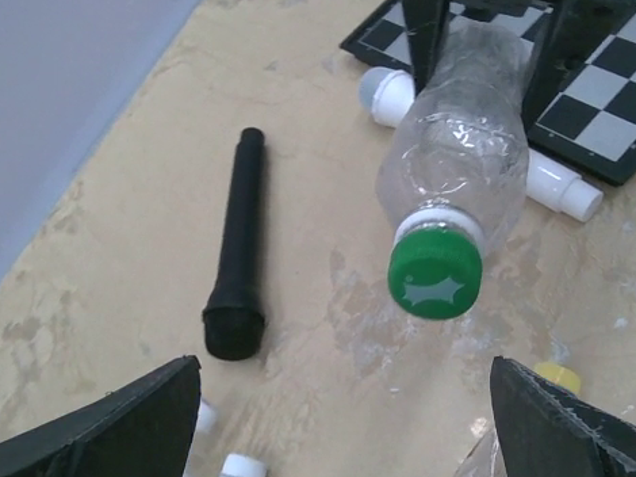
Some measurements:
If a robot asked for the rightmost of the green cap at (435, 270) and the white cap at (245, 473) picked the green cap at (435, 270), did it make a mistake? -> No.
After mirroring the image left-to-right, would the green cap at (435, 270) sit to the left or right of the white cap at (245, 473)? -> Left.
